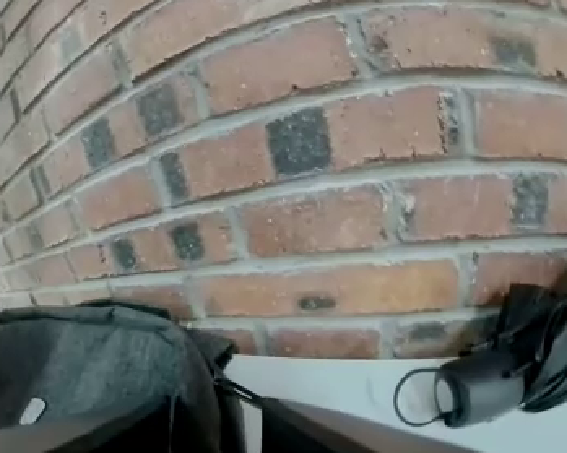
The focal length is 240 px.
* **estimated depth of the spot at [171, 237]:** 21 cm
* **depth order the spot at [260, 148] vs the spot at [4, 254] - farther:** The spot at [4, 254]
* **Distance (the spot at [4, 254], the spot at [280, 228]):** 51 cm
* **estimated depth of the spot at [280, 228]:** 20 cm
* **the spot at [124, 294] distance from viewpoint:** 24 cm
* **distance camera to the spot at [338, 356]:** 22 cm
